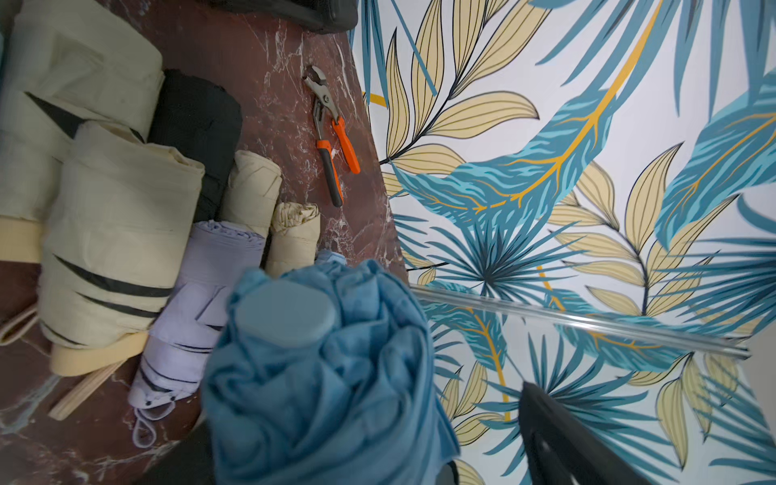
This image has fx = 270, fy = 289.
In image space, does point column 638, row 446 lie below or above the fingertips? below
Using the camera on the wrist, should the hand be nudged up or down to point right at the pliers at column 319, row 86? up
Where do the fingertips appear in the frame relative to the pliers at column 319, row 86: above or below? below
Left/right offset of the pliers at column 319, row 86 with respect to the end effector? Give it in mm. left: 103
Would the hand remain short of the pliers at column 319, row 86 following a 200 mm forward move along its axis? yes
